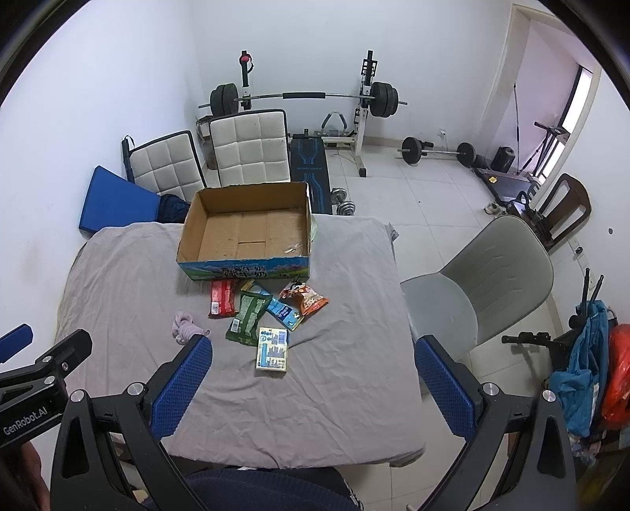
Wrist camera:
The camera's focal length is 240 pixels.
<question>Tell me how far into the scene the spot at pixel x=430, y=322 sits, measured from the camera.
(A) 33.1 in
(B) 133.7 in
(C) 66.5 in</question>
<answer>A</answer>
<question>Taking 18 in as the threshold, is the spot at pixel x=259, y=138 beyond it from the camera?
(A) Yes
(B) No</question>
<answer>A</answer>
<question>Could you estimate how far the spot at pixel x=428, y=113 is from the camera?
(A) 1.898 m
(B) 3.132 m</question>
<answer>A</answer>
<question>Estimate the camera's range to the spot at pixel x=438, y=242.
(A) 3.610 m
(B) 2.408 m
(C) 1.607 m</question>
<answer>C</answer>
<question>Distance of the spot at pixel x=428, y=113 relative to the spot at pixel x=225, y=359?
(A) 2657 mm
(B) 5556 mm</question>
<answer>A</answer>
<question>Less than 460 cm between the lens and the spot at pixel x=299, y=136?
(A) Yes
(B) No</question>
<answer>A</answer>
